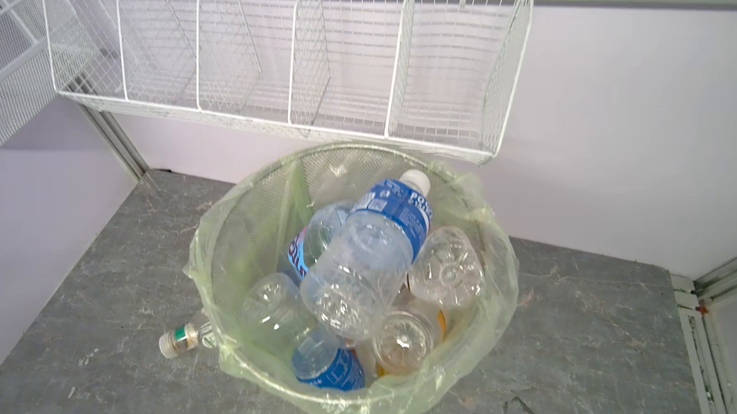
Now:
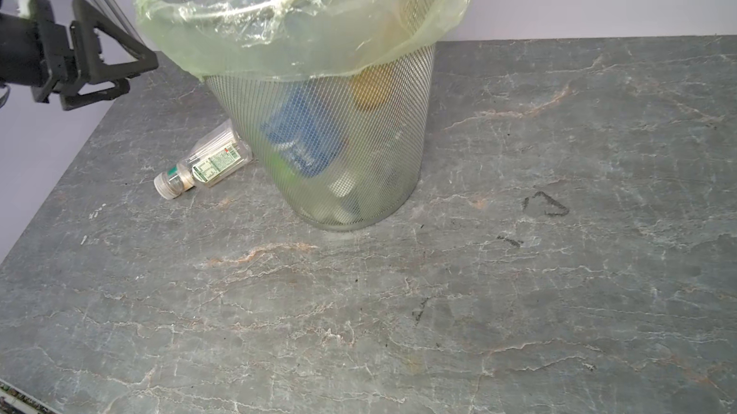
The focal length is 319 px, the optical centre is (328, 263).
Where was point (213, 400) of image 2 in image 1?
out of view
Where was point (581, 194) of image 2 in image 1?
[548, 405]
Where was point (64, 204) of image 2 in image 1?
[48, 342]
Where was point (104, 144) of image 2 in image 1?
[97, 272]
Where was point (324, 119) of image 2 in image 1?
hidden
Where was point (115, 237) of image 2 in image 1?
[109, 394]
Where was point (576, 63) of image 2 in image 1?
[538, 269]
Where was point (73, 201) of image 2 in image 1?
[59, 339]
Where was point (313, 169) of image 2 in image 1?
hidden
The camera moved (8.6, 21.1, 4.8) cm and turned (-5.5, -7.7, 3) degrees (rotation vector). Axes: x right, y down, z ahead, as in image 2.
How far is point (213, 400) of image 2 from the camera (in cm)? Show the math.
Match in image 1: out of view, so can't triangulate
Depth by eye ≈ 39.1 cm
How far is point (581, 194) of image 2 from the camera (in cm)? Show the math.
Match in image 1: (548, 405)
Lens distortion: small, but non-square pixels can throw off triangulation
Depth by eye ≈ 38.8 cm
